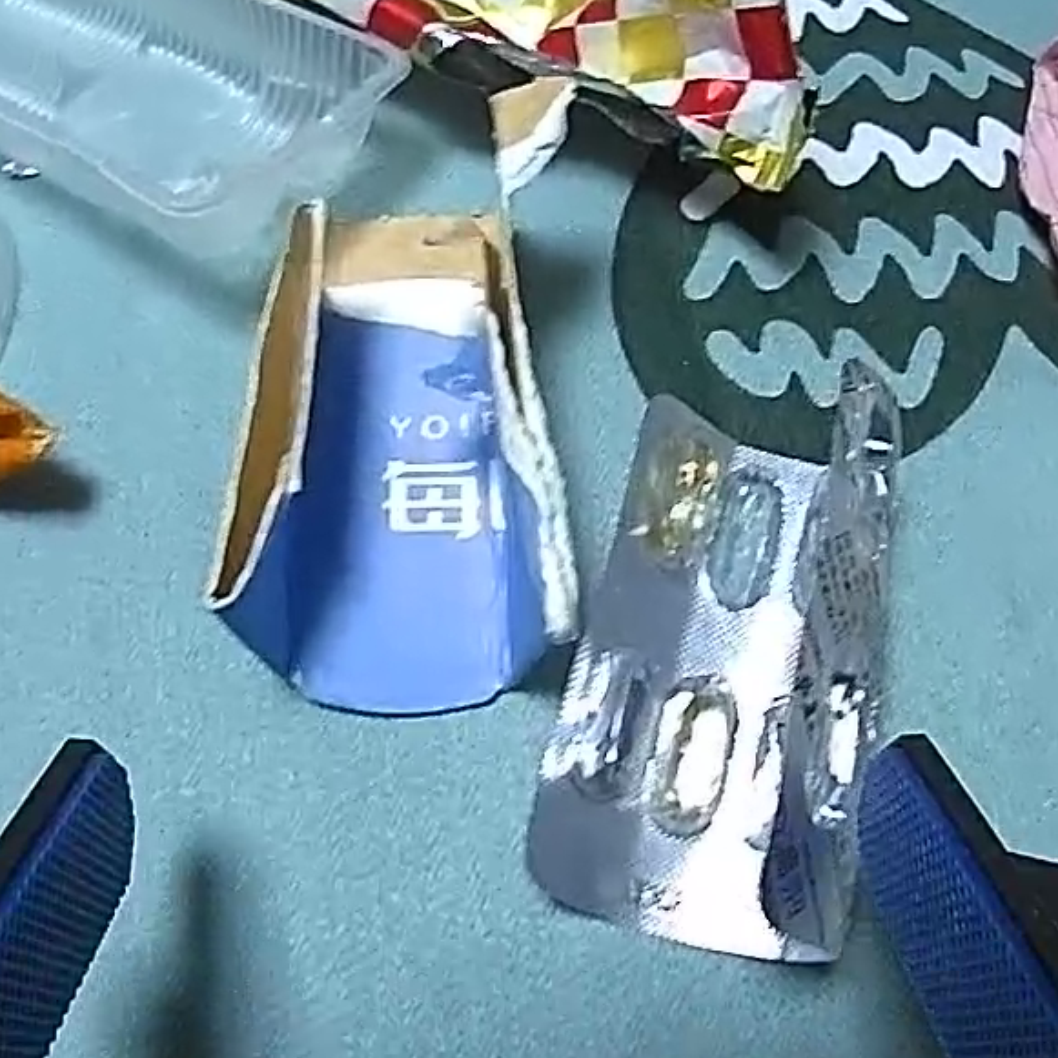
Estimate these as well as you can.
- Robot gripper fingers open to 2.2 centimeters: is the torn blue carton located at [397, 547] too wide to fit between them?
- Yep
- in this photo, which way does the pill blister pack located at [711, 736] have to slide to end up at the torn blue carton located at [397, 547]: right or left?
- Left
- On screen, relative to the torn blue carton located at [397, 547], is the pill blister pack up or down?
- Down
